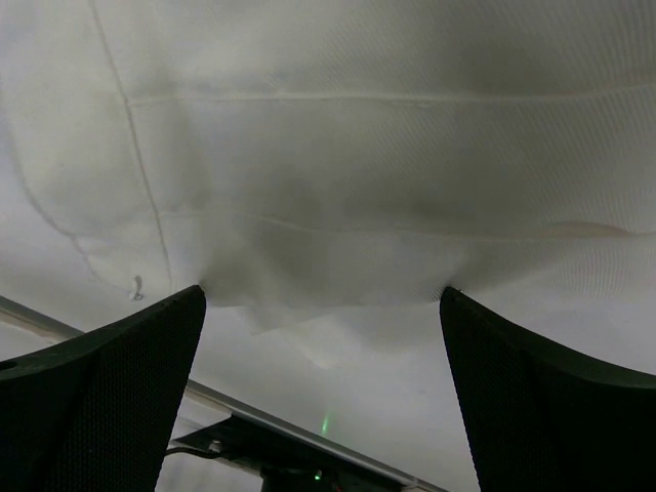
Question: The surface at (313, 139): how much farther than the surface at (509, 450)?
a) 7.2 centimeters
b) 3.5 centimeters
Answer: b) 3.5 centimeters

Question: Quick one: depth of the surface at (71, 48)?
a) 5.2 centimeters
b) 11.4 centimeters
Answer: b) 11.4 centimeters

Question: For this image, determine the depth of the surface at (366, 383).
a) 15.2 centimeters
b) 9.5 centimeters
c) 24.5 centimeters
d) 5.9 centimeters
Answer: c) 24.5 centimeters

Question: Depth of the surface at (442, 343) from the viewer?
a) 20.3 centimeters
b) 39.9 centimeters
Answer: a) 20.3 centimeters

